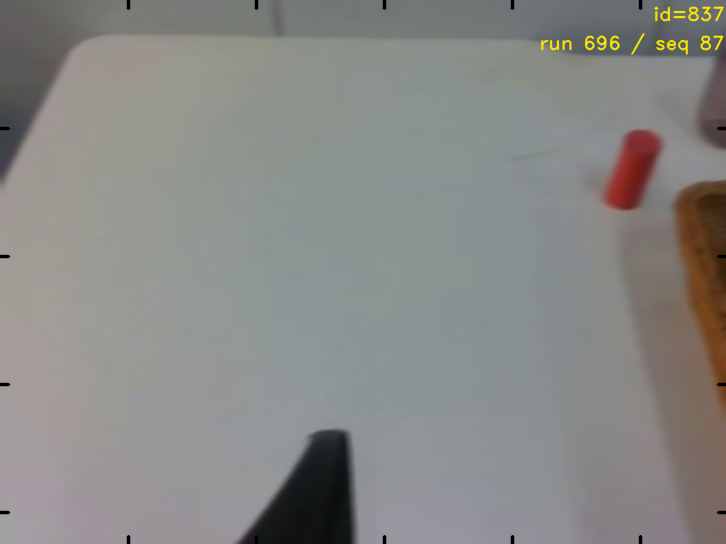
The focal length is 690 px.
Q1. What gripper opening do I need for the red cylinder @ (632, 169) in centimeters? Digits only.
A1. 2.7

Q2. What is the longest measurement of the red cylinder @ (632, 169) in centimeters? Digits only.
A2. 6.6

